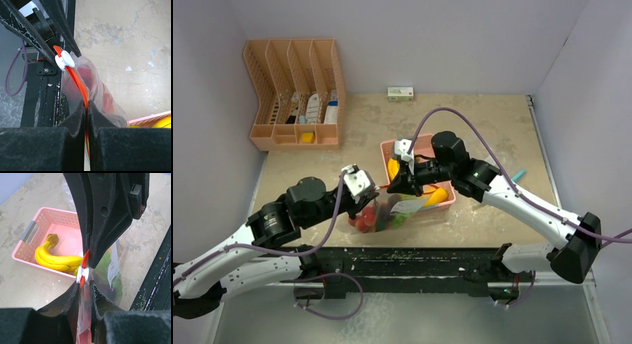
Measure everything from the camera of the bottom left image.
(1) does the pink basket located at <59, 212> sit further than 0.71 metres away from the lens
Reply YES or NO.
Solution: NO
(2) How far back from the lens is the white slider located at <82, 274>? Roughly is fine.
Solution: Maybe 15 centimetres.
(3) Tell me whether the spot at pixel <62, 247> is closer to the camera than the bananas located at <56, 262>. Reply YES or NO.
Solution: NO
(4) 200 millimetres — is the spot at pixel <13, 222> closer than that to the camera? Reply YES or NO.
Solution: NO
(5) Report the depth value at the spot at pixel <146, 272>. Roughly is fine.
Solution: About 42 centimetres.
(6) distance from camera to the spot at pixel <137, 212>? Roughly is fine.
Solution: Close to 15 centimetres.
